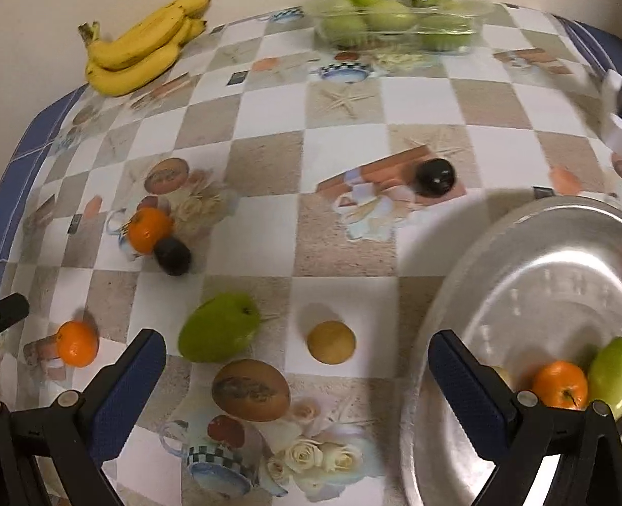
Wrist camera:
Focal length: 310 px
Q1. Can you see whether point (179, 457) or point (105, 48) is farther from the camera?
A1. Point (105, 48)

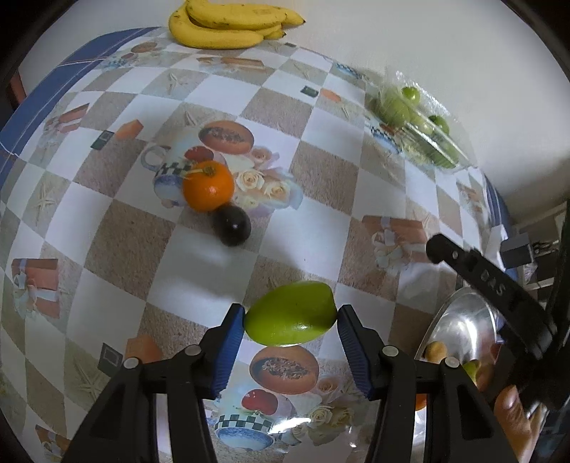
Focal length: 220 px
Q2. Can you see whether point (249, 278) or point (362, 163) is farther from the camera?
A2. Point (362, 163)

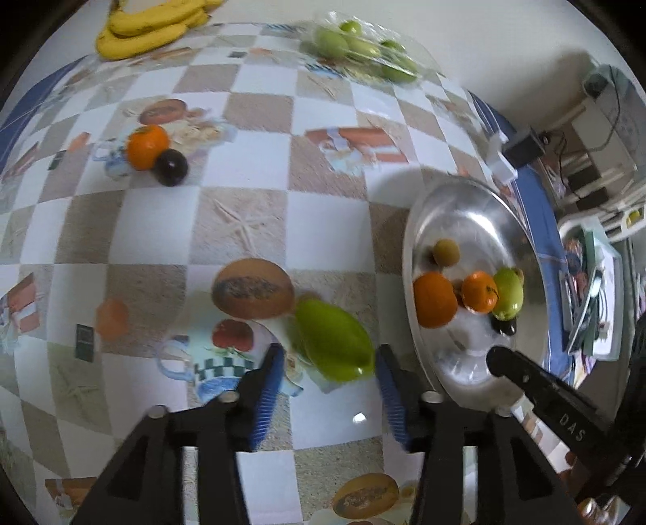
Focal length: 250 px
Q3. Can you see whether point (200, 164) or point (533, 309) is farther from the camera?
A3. Point (533, 309)

